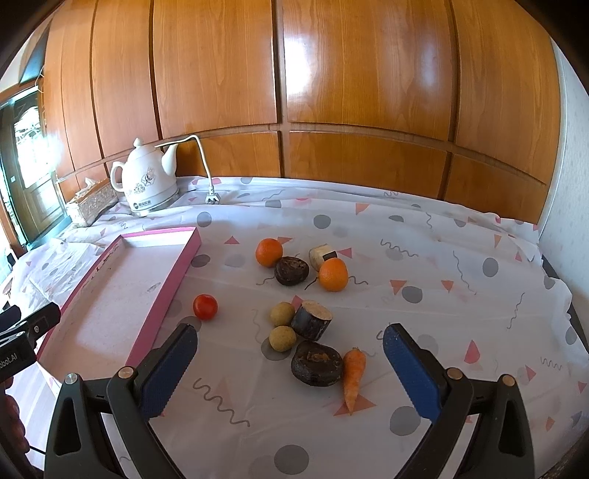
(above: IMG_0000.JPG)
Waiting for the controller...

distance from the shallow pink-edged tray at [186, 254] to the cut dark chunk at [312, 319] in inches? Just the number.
8.1

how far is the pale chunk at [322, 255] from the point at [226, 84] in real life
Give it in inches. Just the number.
18.1

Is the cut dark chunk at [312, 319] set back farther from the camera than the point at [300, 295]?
No.

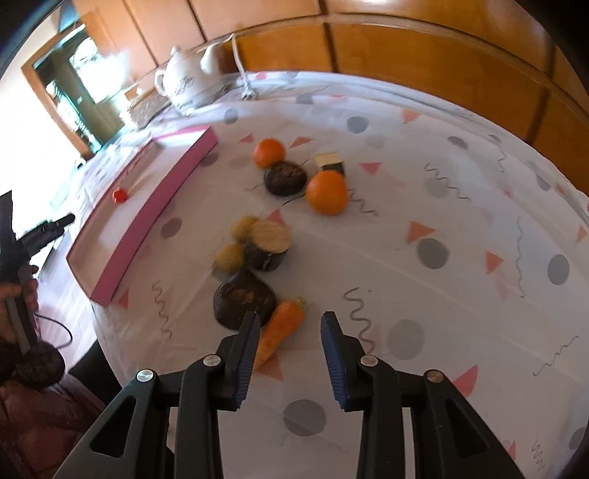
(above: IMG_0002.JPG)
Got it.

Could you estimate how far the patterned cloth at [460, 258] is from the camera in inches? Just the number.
6.4

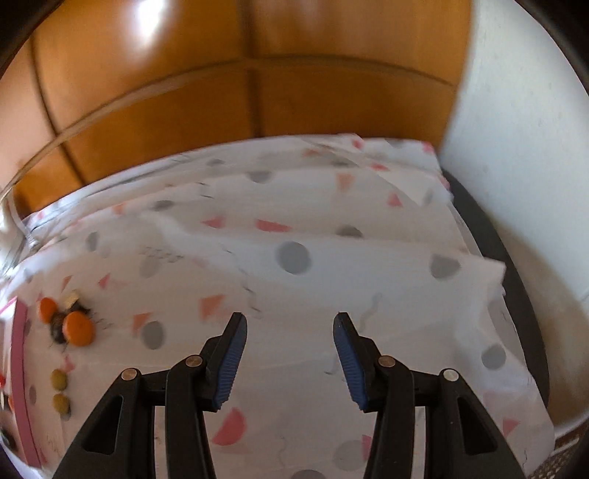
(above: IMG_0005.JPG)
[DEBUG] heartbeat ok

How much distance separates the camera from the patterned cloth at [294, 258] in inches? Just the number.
7.9

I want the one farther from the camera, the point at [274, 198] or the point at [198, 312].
point at [274, 198]

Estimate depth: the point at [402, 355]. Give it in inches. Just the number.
6.7

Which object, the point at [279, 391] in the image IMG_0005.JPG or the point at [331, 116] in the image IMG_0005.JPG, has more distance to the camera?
point at [331, 116] in the image IMG_0005.JPG

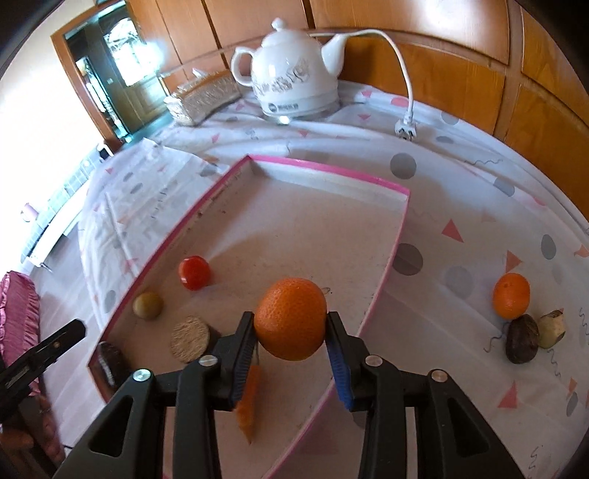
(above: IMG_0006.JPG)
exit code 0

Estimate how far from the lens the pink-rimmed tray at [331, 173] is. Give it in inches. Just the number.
8.1

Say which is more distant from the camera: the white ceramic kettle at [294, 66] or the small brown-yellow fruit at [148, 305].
white ceramic kettle

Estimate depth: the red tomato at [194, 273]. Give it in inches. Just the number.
7.0

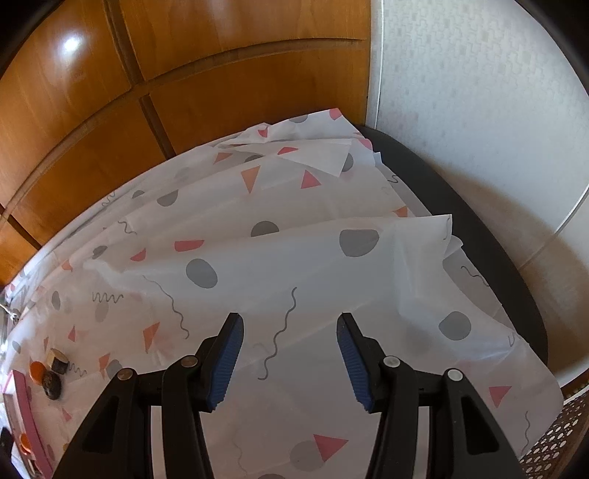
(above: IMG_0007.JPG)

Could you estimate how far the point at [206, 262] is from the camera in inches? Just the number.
7.3

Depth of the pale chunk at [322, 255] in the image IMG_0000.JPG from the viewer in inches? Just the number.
11.6

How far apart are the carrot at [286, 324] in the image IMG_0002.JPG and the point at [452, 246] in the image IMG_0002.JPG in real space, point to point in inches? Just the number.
6.5

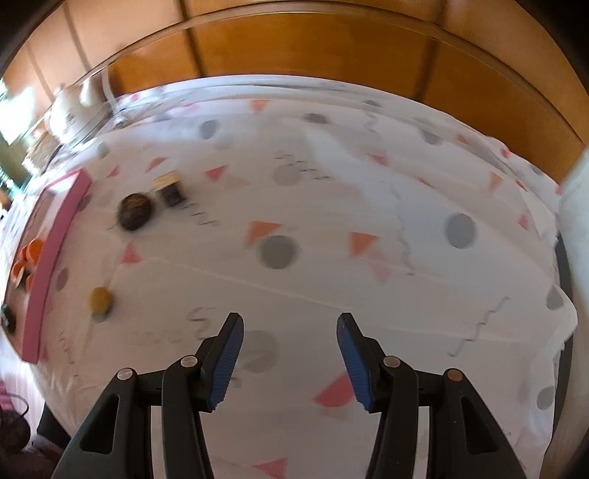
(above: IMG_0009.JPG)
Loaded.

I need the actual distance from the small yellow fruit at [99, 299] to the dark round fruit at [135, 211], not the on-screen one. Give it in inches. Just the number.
3.7

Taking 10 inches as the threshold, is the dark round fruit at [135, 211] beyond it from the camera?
No.

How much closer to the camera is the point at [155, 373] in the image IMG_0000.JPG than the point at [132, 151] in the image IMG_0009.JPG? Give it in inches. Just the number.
7.7

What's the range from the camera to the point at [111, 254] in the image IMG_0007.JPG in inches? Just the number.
9.0

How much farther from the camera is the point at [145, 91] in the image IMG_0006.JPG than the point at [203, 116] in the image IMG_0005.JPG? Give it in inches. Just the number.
89.5

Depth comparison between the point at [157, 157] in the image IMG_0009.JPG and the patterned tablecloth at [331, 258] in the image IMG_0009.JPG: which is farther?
point at [157, 157] in the image IMG_0009.JPG

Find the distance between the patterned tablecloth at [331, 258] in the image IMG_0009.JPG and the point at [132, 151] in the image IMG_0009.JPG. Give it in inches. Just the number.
13.1

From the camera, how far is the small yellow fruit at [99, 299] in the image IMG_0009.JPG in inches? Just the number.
5.9

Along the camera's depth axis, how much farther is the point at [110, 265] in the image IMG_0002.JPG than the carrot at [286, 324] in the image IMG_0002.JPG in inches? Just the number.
2.0

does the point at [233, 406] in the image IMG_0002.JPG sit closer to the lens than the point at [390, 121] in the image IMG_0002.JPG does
Yes.

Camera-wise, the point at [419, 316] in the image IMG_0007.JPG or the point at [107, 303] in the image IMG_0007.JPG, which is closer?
point at [419, 316] in the image IMG_0007.JPG

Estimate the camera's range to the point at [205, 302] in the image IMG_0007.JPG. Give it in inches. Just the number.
7.9

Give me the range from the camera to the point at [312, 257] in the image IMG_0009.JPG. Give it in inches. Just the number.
7.1

